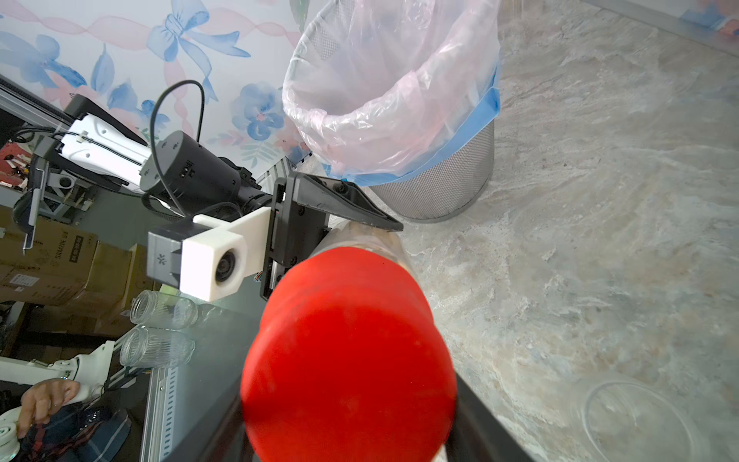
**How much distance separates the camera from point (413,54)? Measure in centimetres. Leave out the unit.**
40.7

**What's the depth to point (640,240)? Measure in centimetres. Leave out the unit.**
32.5

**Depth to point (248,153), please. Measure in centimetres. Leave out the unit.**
76.0

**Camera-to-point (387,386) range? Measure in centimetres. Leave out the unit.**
7.3

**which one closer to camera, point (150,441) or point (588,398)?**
point (588,398)

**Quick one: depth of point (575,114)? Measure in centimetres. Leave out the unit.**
42.0

